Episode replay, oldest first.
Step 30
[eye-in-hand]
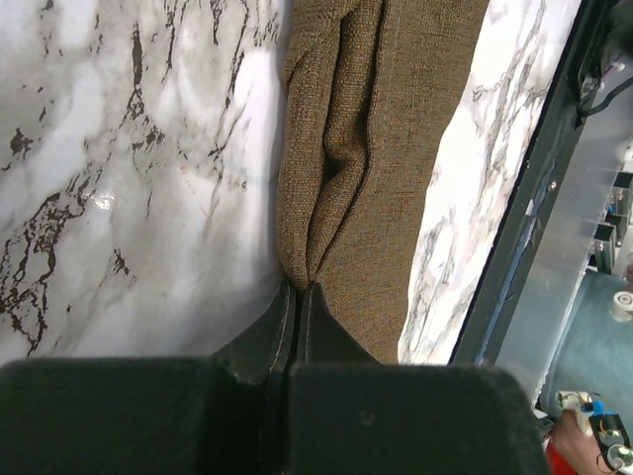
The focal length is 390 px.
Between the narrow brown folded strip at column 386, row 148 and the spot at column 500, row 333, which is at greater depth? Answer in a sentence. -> The farther one is the spot at column 500, row 333.
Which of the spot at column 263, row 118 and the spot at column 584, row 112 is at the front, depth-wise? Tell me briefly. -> Should be the spot at column 263, row 118.
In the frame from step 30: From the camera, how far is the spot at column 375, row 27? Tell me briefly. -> Estimated at 13.1 cm.
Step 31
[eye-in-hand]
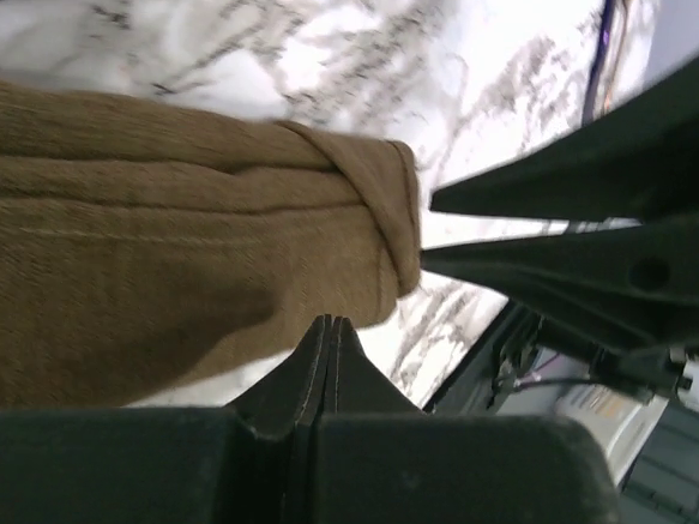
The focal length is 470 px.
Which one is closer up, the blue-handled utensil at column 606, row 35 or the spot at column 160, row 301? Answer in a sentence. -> The closer one is the spot at column 160, row 301.
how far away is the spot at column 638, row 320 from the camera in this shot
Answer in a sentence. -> It's 14.2 cm away.
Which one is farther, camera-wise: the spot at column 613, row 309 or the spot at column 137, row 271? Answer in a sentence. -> The more distant is the spot at column 613, row 309.
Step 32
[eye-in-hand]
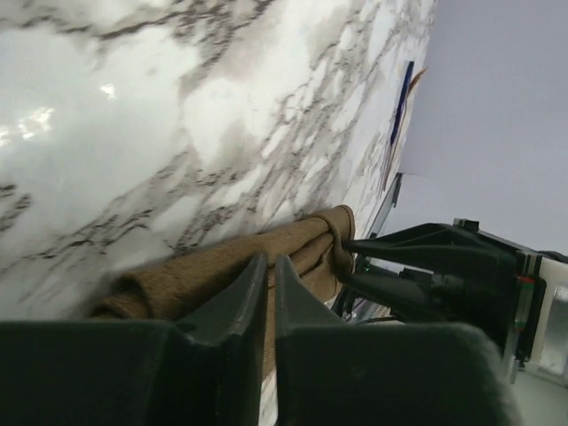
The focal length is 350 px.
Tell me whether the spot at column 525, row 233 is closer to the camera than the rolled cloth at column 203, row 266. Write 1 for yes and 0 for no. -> 0
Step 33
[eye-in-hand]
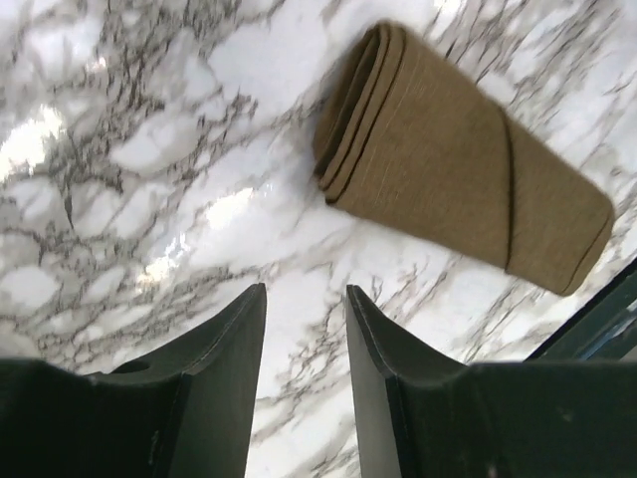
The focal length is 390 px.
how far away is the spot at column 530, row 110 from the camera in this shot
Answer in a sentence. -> It's roughly 25.1 cm from the lens.
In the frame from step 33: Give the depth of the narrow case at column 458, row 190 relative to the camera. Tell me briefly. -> Roughly 22.0 cm.
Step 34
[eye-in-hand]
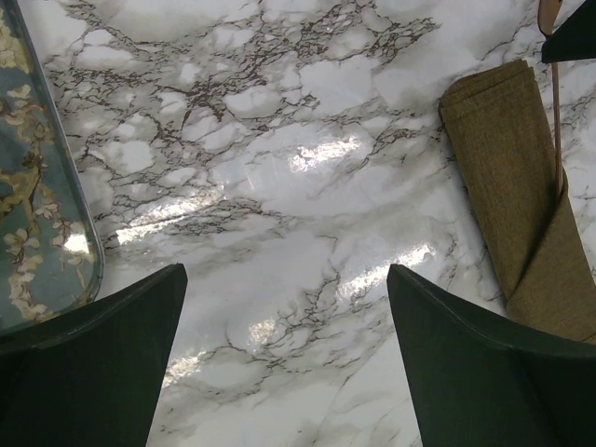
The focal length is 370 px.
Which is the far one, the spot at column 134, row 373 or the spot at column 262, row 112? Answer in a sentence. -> The spot at column 262, row 112, it's more distant.
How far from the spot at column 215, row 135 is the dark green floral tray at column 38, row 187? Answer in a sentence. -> The distance is about 11.8 cm.
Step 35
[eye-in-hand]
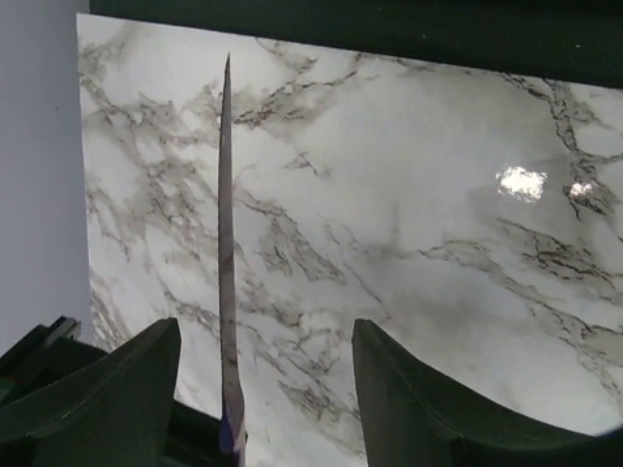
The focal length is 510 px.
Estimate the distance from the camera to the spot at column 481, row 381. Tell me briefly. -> Somewhere near 23.0 cm.
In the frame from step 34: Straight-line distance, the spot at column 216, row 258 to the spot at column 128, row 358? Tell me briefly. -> Just about 15.9 cm.
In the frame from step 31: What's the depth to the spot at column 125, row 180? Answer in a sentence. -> It's 11.2 cm away.
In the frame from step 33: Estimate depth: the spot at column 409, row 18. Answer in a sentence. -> I'd say 19.6 cm.
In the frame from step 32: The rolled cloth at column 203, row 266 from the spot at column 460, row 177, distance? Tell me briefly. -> Looks like 74.8 cm.
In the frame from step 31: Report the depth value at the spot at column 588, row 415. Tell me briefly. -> Close to 72.9 cm.
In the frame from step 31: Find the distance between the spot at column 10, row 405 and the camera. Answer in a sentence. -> It's about 10.5 cm away.
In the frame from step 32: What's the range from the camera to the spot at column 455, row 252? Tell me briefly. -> About 21.6 cm from the camera.
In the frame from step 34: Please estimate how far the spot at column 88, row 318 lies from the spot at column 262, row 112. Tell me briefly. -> Around 20.6 cm.
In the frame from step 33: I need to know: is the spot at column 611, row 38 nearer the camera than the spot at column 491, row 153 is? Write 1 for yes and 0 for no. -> 0
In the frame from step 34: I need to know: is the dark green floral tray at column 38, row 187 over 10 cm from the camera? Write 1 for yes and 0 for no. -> 1
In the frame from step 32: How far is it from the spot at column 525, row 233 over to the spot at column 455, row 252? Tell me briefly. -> Roughly 67.0 cm in a straight line.
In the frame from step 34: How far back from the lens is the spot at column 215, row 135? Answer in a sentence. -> I'd say 25.9 cm.
